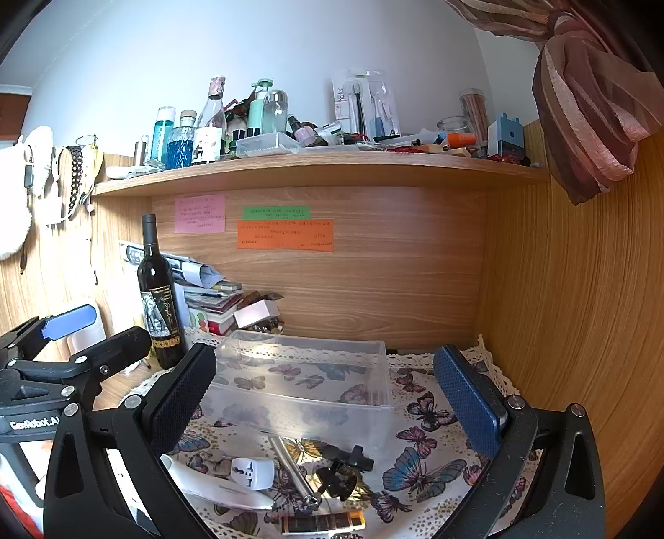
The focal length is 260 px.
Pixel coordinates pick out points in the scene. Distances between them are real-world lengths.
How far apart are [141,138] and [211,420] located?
1.611 feet

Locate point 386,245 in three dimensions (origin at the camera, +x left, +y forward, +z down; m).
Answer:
(-0.106, 0.492, -0.048)

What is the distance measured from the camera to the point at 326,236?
0.503 metres

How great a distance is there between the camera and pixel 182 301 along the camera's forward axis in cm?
42.1

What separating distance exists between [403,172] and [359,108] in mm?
194

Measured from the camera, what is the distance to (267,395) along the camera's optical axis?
10.18 inches

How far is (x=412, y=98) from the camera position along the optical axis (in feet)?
1.420

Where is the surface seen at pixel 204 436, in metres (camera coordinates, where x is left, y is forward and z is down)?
(0.162, 0.251, 0.214)

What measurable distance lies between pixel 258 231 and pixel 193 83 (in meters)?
0.446

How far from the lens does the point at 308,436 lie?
10.65 inches

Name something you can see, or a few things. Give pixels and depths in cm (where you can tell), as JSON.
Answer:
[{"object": "silver metal rod", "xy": [294, 469], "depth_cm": 21.5}, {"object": "wine bottle", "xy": [160, 299], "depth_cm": 37.1}, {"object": "clear plastic bin", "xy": [302, 379]}, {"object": "black clamp mount", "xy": [340, 469], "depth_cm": 22.6}, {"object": "white plug adapter", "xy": [252, 473], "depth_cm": 18.2}]

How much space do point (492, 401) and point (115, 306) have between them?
61.1 cm

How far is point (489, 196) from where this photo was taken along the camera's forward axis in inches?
16.74

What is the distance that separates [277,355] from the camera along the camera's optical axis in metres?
0.463

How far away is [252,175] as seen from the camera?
1.093 feet

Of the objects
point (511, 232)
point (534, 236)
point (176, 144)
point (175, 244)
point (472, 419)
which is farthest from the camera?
point (175, 244)

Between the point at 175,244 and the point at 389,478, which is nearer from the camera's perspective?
the point at 389,478

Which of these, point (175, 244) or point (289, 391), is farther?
point (175, 244)
